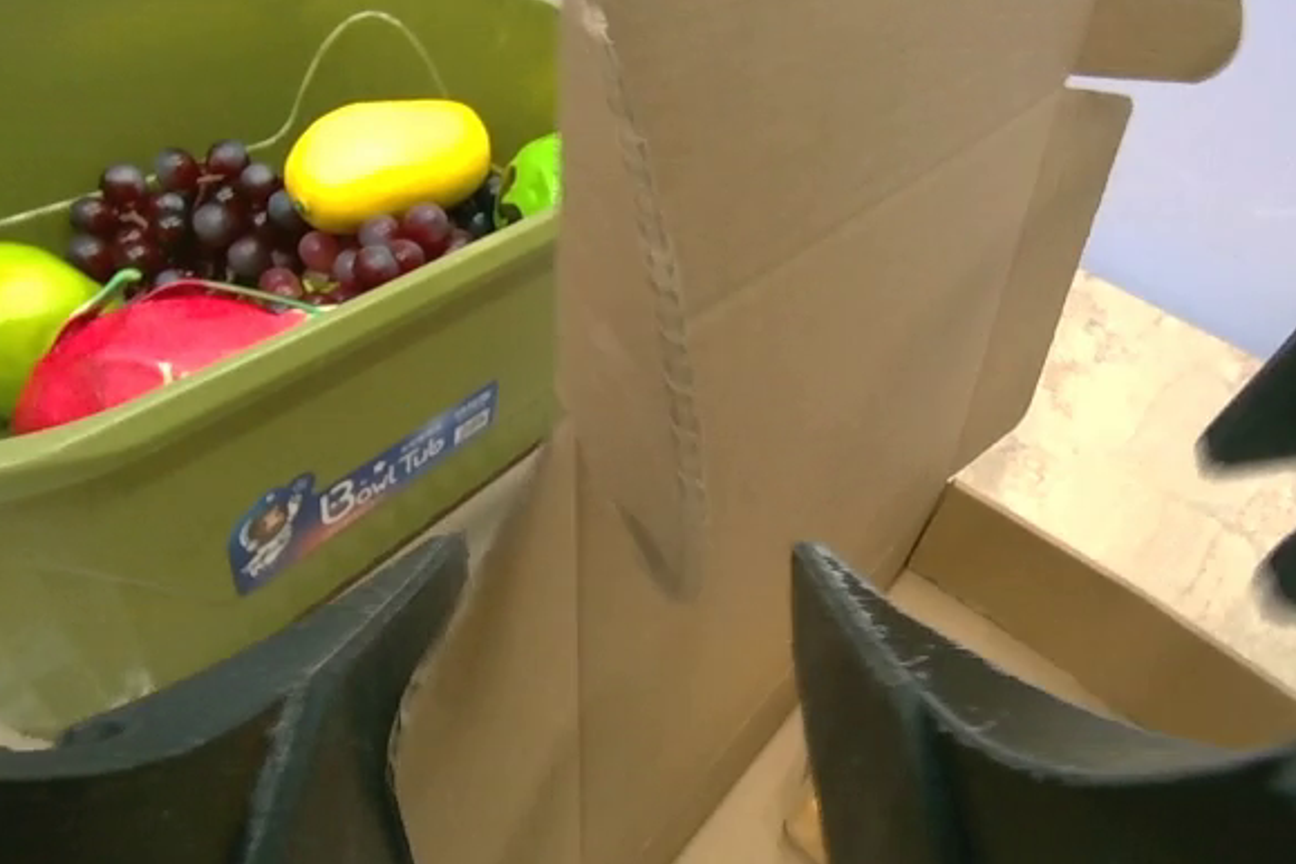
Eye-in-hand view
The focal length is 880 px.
- Is the yellow mango-shaped fruit at column 370, row 160 less broad than 90 millimeters?
= Yes.
- Answer farther or closer: relative to the camera, which way must the yellow mango-shaped fruit at column 370, row 160 move to reach the olive plastic tub at column 106, row 547?
= closer
- Without touching the camera, which way should the yellow mango-shaped fruit at column 370, row 160 be moved sideways so that it's centred horizontally in the frame?
= right
